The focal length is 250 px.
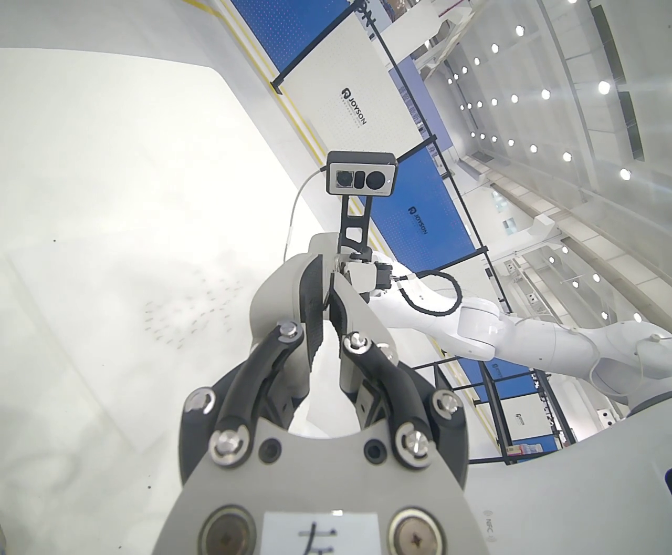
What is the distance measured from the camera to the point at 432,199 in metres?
2.908

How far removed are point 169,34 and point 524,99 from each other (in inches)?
282.77

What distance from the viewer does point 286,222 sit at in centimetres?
56.1

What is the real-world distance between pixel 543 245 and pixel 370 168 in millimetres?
7218

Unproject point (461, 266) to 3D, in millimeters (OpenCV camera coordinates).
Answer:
(1750, -144, 3250)

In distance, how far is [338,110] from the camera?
8.692ft

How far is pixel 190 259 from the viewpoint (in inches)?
12.73

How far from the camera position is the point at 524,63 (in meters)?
4.868

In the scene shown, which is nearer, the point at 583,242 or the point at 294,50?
the point at 294,50

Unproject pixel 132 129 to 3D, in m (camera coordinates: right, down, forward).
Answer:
(-0.258, -0.196, 0.316)

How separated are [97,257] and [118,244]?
2.7 centimetres

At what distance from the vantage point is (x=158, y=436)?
0.229m

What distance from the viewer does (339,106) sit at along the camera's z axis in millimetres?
2632

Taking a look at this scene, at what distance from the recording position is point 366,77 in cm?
244.6

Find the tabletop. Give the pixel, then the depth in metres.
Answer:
[104,158], 0.274 metres

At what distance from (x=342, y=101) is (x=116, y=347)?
3.075 m

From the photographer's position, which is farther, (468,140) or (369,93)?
(468,140)

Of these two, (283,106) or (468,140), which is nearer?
(283,106)
